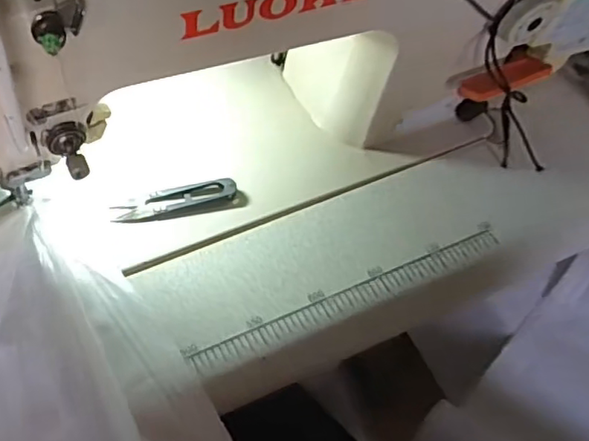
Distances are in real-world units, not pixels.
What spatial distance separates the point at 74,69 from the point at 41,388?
8.18 inches

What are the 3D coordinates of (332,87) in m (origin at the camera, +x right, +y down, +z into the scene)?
(0.027, -0.116, 0.529)

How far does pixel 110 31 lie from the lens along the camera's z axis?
11.68 inches

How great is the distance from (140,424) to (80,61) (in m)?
0.243

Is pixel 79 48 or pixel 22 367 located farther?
pixel 22 367

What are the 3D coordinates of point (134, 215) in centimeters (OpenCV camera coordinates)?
(-12.9, -0.3, 46.1)

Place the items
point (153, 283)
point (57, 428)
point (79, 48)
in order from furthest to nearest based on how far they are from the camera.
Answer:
point (153, 283) > point (57, 428) > point (79, 48)

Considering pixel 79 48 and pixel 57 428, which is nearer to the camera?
pixel 79 48

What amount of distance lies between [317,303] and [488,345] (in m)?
0.357

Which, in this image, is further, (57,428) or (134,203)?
(134,203)

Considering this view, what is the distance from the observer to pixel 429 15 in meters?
0.438

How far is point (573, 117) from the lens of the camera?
0.621 meters

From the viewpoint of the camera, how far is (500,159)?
0.565 meters

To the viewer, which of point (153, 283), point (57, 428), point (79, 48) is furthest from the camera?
point (153, 283)

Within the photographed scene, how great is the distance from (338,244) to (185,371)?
0.156 m

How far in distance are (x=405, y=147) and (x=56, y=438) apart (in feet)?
1.213

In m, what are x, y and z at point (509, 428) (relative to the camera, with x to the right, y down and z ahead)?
(0.201, 0.203, 0.699)

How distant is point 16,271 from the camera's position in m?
0.406

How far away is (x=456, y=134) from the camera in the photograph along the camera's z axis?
0.582 meters

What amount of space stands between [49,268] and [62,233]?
0.104ft

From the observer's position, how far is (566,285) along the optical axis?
0.751m

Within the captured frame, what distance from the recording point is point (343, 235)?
49.4cm

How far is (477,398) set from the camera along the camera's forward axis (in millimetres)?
713
